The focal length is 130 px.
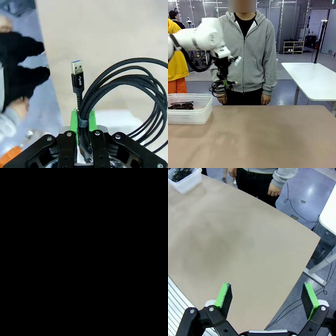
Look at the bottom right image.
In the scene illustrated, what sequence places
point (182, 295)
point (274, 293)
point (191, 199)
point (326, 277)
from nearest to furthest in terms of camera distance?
1. point (274, 293)
2. point (182, 295)
3. point (191, 199)
4. point (326, 277)

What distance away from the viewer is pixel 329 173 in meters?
2.45

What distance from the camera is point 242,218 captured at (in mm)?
607

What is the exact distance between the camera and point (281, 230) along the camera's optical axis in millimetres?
578

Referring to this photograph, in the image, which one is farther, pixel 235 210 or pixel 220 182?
pixel 220 182

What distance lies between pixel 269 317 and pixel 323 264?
866 mm

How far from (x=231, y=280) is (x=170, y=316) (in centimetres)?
45.0

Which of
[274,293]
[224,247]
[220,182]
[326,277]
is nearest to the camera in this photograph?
[274,293]

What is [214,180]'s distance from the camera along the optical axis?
75.0 cm

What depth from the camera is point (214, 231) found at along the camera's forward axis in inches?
22.66

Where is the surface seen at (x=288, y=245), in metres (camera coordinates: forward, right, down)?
(0.546, 0.160, -0.028)

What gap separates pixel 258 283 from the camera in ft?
1.58

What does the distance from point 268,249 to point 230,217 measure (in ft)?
0.82

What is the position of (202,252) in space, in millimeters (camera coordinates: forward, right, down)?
(531, -220, 3)

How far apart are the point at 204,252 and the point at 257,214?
1.029 feet

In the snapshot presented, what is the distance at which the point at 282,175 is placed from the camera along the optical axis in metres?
0.64

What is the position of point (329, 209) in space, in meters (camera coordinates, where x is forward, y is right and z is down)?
(0.661, 0.479, -0.270)

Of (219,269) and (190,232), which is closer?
(219,269)

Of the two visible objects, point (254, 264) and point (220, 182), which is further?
point (220, 182)

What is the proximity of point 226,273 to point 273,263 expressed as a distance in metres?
0.19

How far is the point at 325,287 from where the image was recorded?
1.32 m

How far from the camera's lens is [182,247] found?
1.778ft

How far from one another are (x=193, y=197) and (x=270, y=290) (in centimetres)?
68.6
